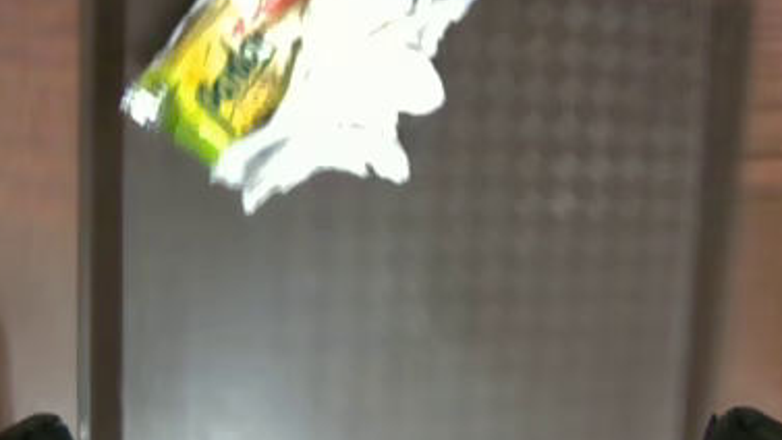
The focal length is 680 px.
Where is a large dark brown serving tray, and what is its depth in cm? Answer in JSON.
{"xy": [397, 372], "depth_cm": 30.3}
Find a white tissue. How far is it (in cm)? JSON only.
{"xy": [378, 13], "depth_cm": 25.5}
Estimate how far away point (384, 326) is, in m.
0.30
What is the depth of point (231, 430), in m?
0.29
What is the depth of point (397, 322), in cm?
30.1
